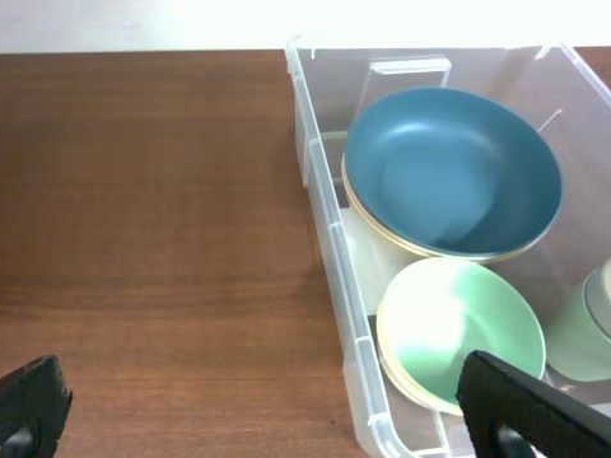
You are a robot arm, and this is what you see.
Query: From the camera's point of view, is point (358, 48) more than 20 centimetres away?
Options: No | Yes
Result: Yes
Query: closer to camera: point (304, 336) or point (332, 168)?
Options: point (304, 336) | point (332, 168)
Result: point (304, 336)
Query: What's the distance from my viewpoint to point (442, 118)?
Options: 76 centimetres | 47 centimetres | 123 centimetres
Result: 47 centimetres
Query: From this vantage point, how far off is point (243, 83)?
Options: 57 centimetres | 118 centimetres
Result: 57 centimetres
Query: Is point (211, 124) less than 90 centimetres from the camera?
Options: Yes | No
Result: Yes
